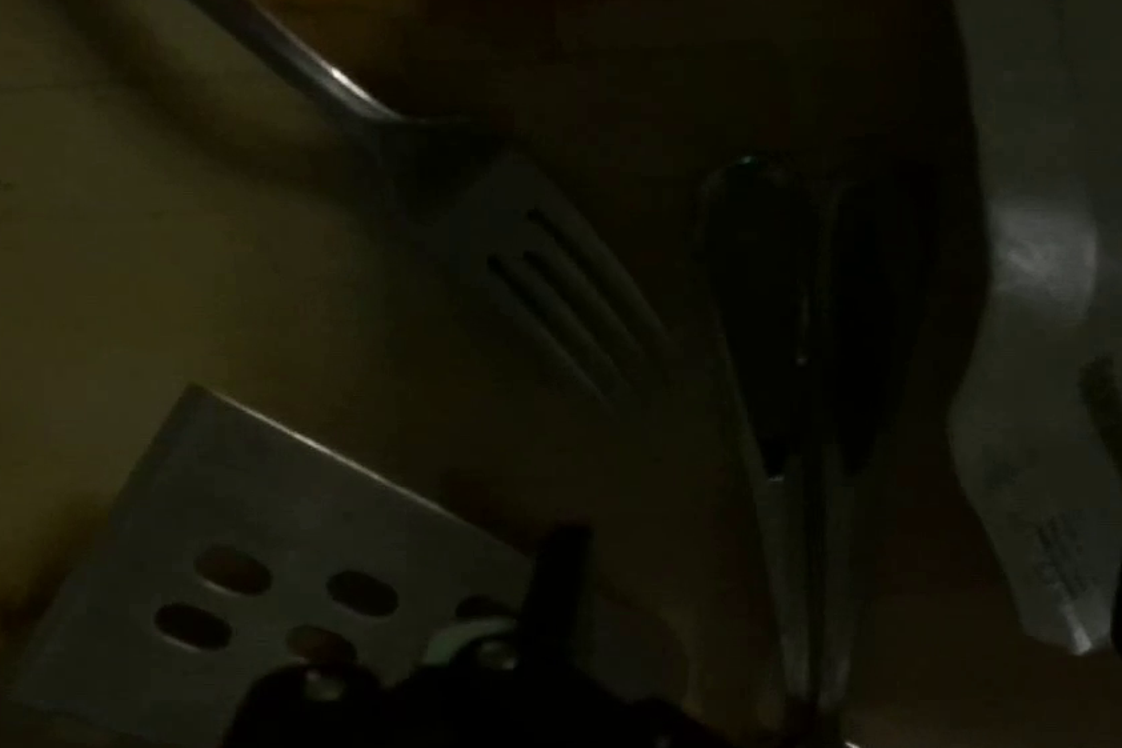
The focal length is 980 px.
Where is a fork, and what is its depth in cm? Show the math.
Pixel: (481, 210)
Edges: (385, 202), (463, 122)
Span in the image = sqrt((463 - 385)**2 + (202 - 122)**2) = 112 px
Actual span ~ 2.2 cm
Depth = focal length * actual span / span in the image = 980 * 2.2 / 112 = 19.2 cm
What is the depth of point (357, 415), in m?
0.204
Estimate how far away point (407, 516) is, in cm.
20.4
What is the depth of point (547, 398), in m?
0.203
